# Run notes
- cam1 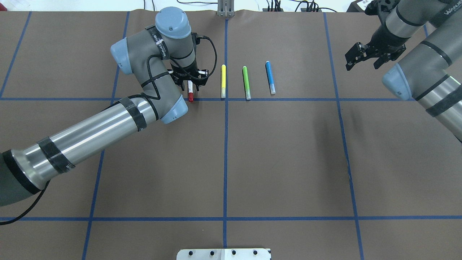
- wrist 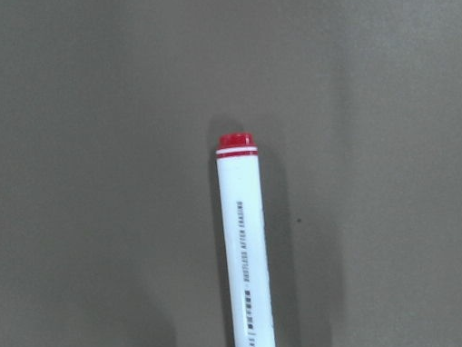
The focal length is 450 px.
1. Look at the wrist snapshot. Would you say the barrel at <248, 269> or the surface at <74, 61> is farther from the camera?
surface at <74, 61>
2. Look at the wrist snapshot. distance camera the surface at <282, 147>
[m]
0.182
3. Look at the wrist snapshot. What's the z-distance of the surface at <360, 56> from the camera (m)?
0.179
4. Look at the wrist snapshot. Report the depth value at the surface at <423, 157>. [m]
0.175
